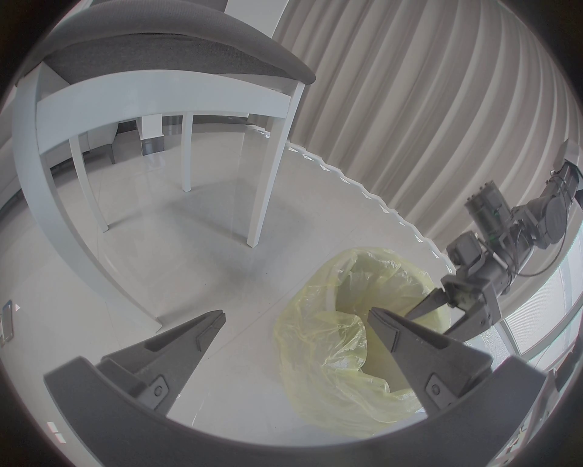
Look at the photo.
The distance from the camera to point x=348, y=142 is 117 centimetres.
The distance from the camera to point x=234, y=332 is 29 centimetres.
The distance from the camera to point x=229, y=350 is 26 centimetres.
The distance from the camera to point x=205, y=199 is 55 centimetres.
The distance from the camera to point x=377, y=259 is 23 centimetres.
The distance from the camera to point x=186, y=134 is 40 centimetres.
